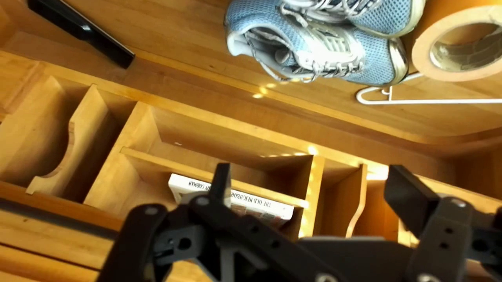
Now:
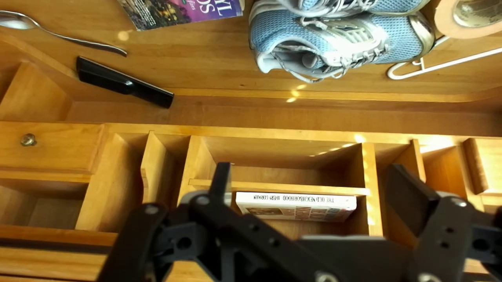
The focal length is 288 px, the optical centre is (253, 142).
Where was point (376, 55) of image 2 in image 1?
[349, 70]
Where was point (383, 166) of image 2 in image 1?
[329, 183]
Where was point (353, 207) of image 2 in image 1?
[288, 217]
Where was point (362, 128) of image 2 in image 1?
[319, 141]
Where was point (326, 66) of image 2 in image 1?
[297, 67]
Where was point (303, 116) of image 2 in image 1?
[265, 115]
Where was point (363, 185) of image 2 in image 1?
[303, 197]
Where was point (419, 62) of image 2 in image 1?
[387, 92]
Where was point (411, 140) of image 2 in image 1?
[361, 164]
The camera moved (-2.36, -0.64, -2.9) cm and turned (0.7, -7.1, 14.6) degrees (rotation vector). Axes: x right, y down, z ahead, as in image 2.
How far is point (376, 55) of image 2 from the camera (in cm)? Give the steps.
In image 1: (349, 70)
Lens distortion: small
Corrected for the turn = (349, 70) rotated by (-0.7, 7.1, -14.6) degrees = (367, 43)
Shift in y = 43 − 55 = -12 px
Pixels from centre = 43 − 142 = -99 px
Depth = (focal length × move down − pixels from centre × move ahead) ÷ shift = (288 × (-0.64) − (-99) × (-2.9)) ÷ (-12) = (-184.32 − 287.1) ÷ (-12) = -471.42 ÷ (-12) = 39.3 cm
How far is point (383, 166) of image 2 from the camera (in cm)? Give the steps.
In image 1: (329, 183)
Lens distortion: small
Corrected for the turn = (329, 183) rotated by (-0.7, 7.1, -14.6) degrees = (377, 162)
Shift in x = 377 − 383 = -6 px, too small to triangulate
Depth by eye ≈ 52.0 cm
